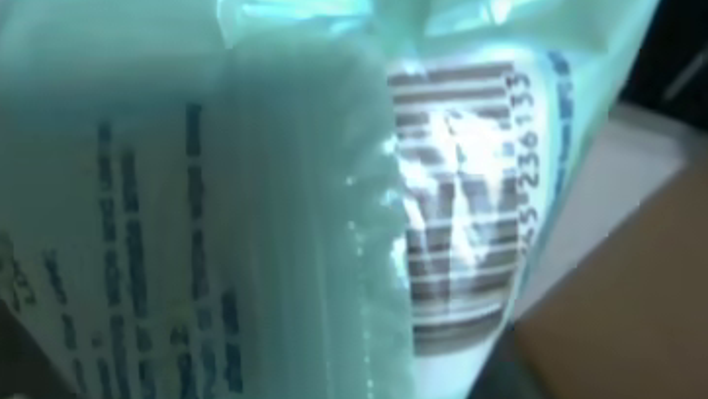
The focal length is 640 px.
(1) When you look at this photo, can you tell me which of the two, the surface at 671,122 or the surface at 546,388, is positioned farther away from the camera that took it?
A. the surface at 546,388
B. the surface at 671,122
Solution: A
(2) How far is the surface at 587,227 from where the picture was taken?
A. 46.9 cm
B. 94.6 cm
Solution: B
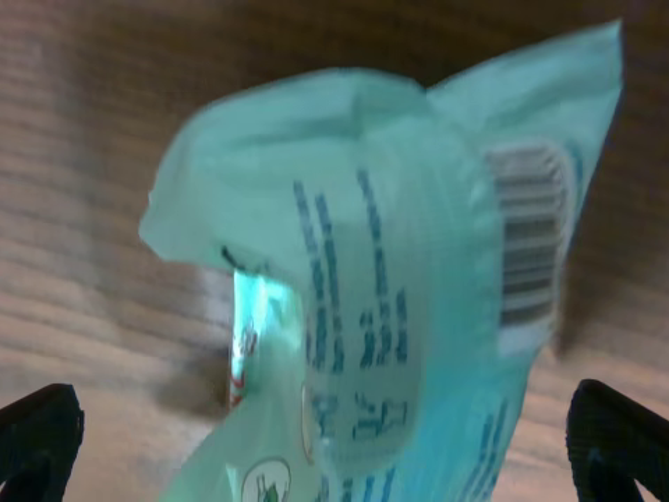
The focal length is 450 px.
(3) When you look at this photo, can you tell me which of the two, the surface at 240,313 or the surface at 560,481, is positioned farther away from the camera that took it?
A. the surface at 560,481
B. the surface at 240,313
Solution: A
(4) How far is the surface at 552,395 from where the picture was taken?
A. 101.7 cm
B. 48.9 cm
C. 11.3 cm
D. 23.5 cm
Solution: C
